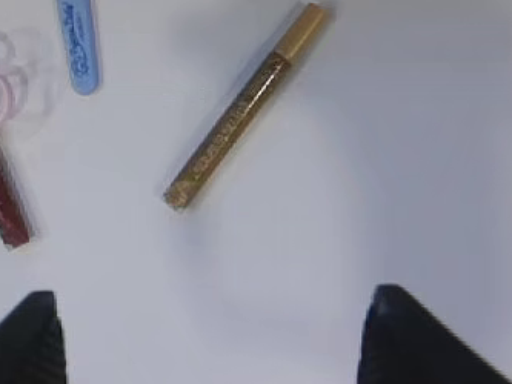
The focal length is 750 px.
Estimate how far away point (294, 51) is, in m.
0.392
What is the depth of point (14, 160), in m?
0.423
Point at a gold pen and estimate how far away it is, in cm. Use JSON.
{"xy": [279, 65], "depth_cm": 39.2}
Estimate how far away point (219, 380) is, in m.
0.395
